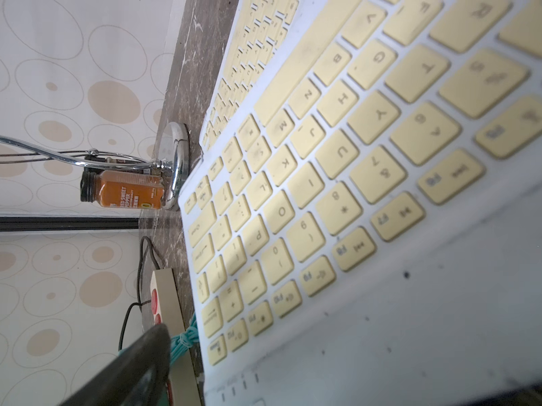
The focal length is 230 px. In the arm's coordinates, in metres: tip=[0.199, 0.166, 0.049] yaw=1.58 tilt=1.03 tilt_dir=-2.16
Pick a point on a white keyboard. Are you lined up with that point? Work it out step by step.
White keyboard: at (415, 109)
Going straight down, the gripper lands at: (280, 330)
Offset right in the picture ≈ 0.045 m
Offset up in the picture ≈ 0.078 m
Picture right, in the arm's axes = (cos(yaw), sin(yaw)) = (cos(1.58), sin(1.58)) = (-0.009, 1.000)
Picture up, in the arm's axes = (-sin(yaw), cos(yaw)) = (-1.000, -0.009)
Move = offset right * picture right + offset up * picture up = 0.045 * (-0.009, 1.000) + 0.078 * (-1.000, -0.009) = (-0.078, 0.044) m
Goal = tip + move = (0.199, 0.166) + (-0.078, 0.044) = (0.121, 0.210) m
Distance to move = sqrt((-0.078)^2 + 0.044^2) = 0.090 m
Lined up (within 0.02 m)? 0.090 >= 0.02, so no
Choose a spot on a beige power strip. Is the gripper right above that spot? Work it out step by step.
Beige power strip: at (166, 310)
Going straight down, the gripper lands at: (280, 330)
Offset right in the picture ≈ -0.305 m
Offset up in the picture ≈ -0.095 m (measured in the arm's xy plane; from this camera angle, the point appears above the landing spot)
Picture right, in the arm's axes = (cos(yaw), sin(yaw)) = (cos(1.58), sin(1.58)) = (-0.009, 1.000)
Picture up, in the arm's axes = (-sin(yaw), cos(yaw)) = (-1.000, -0.009)
Move = offset right * picture right + offset up * picture up = -0.305 * (-0.009, 1.000) + (-0.095) * (-1.000, -0.009) = (0.098, -0.304) m
Goal = tip + move = (0.199, 0.166) + (0.098, -0.304) = (0.297, -0.138) m
Distance to move = sqrt(0.098^2 + (-0.304)^2) = 0.319 m
Lined up (within 0.02 m)? 0.319 >= 0.02, so no
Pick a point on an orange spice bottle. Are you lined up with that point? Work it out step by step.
Orange spice bottle: at (112, 188)
Going straight down, the gripper lands at: (280, 330)
Offset right in the picture ≈ -0.336 m
Offset up in the picture ≈ 0.077 m
Picture right, in the arm's axes = (cos(yaw), sin(yaw)) = (cos(1.58), sin(1.58)) = (-0.009, 1.000)
Picture up, in the arm's axes = (-sin(yaw), cos(yaw)) = (-1.000, -0.009)
Move = offset right * picture right + offset up * picture up = -0.336 * (-0.009, 1.000) + 0.077 * (-1.000, -0.009) = (-0.074, -0.337) m
Goal = tip + move = (0.199, 0.166) + (-0.074, -0.337) = (0.125, -0.171) m
Distance to move = sqrt((-0.074)^2 + (-0.337)^2) = 0.345 m
Lined up (within 0.02 m)? 0.345 >= 0.02, so no
